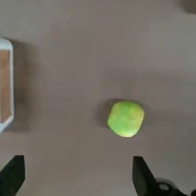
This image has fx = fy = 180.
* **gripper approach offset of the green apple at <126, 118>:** 23.7 cm
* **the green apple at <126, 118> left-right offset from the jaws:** 8.3 cm to the right
